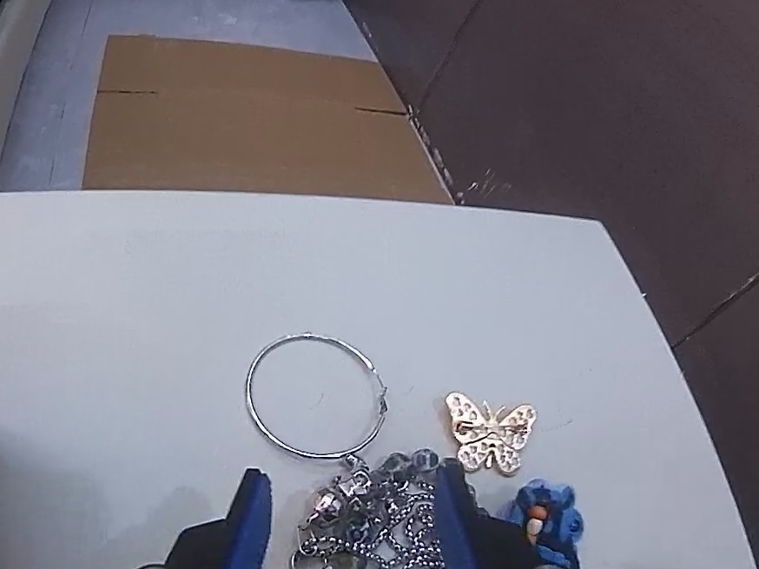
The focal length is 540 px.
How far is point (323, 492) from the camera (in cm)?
17.0
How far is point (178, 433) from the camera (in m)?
0.165
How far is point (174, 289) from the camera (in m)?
0.191
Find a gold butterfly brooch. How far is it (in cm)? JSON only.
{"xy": [487, 438], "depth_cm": 20.2}
